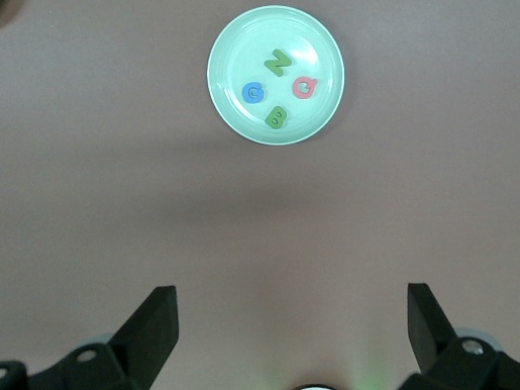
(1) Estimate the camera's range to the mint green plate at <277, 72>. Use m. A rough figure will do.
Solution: 0.58 m.
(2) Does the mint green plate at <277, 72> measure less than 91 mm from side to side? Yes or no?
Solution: No.
